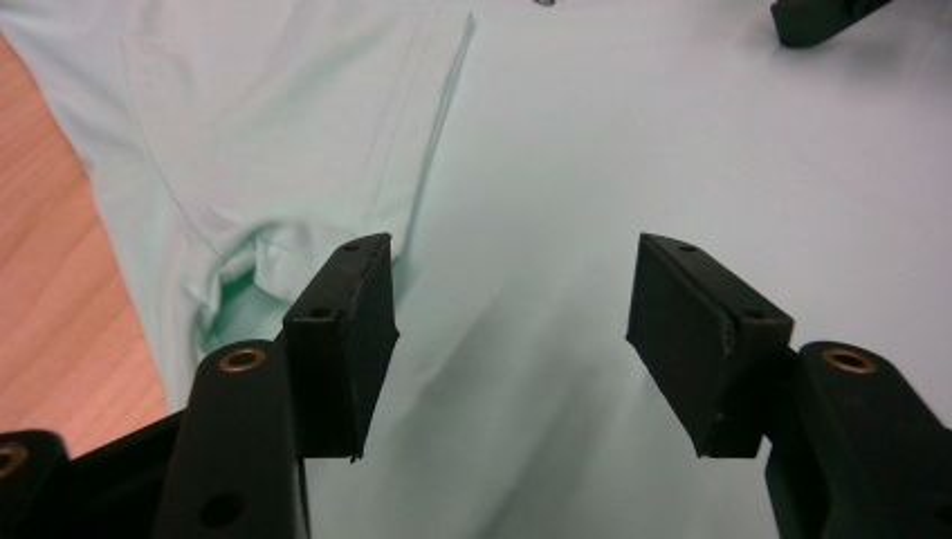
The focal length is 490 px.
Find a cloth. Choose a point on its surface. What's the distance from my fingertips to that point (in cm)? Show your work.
Where the fingertips would meet: pixel (519, 278), depth: about 11.2 cm
Cloth: pixel (250, 113), depth: about 16.4 cm
Ahead = object depth - fingertip depth = 16.4 - 11.2 = 5.2 cm
Right of the fingertips: about -8.6 cm
Down from the fingertips: about -5.5 cm
Distance = sqrt(ahead^2 + right^2 + down^2) = sqrt(5.2^2 + (-8.6)^2 + (-5.5)^2) = 11.5 cm
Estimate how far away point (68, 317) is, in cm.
13.2
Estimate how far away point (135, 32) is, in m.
0.18
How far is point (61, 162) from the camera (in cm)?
15.6
